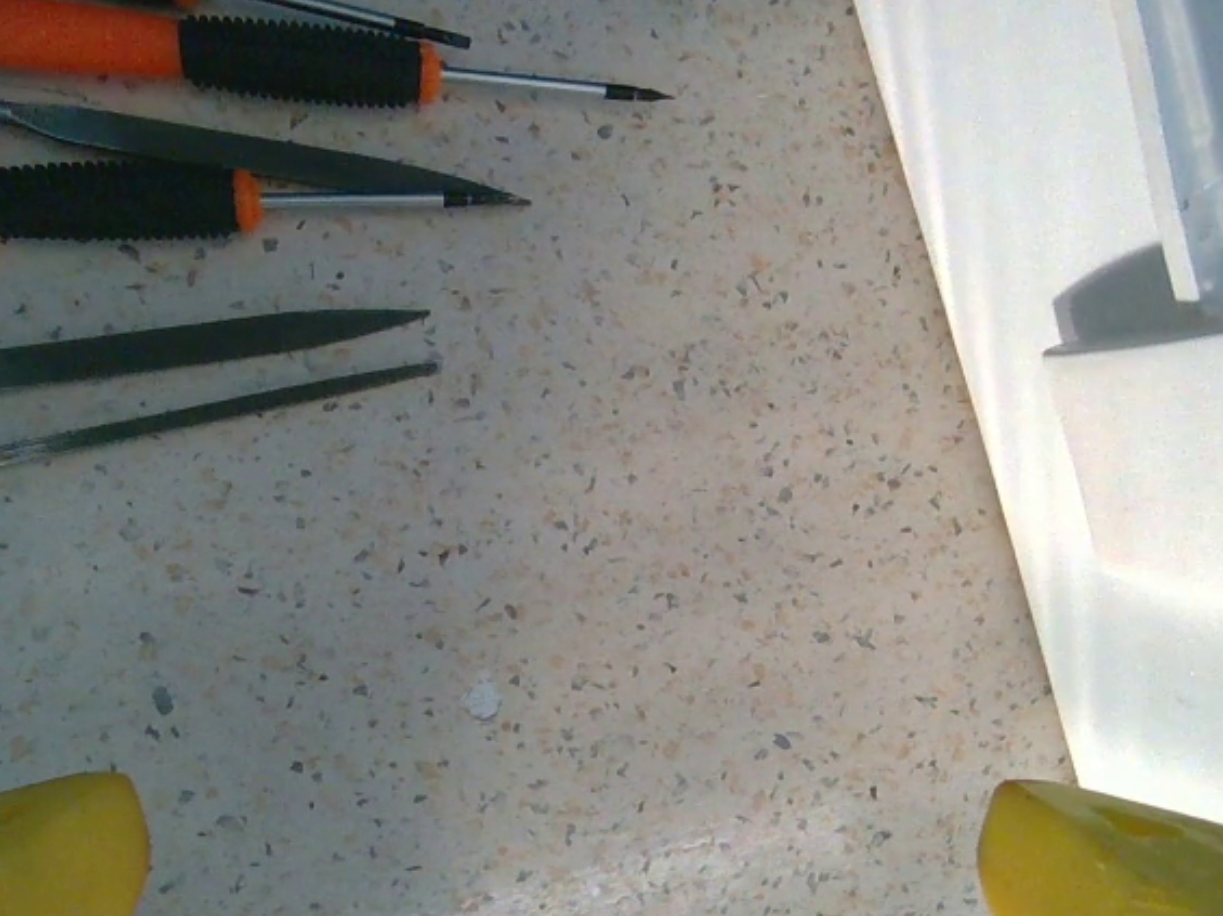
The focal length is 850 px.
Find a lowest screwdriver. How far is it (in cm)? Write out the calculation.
Pixel: (79, 200)
Edge pixels: (166, 165), (166, 237)
Size in pixels = 237 - 165 = 72 px
True size: about 1.2 cm
Distance = focal length * true size / size in pixels = 850 * 1.2 / 72 = 14.2 cm
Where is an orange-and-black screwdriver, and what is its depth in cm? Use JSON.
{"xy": [24, 33], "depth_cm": 14.2}
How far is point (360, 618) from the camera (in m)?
0.17
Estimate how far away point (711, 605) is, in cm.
19.2
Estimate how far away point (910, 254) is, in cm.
19.9
